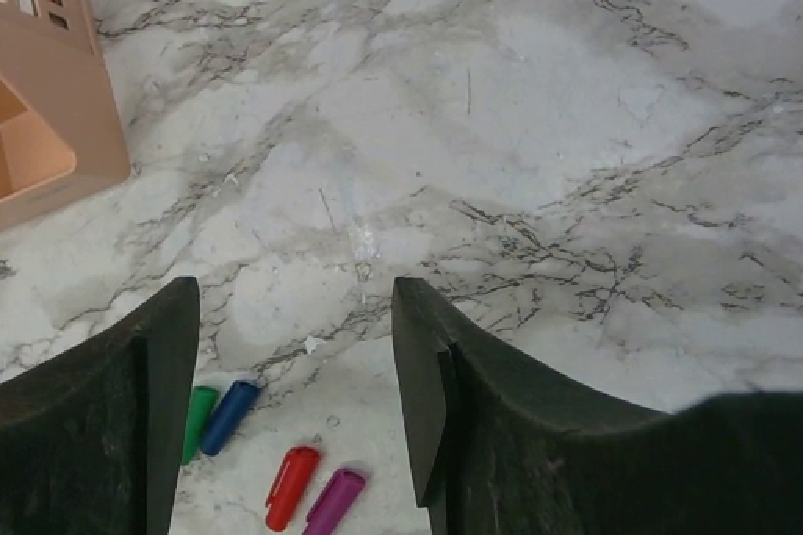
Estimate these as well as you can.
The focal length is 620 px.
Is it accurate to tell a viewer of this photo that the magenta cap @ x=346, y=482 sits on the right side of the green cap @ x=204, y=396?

yes

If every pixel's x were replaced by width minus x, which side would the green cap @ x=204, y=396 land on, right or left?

right

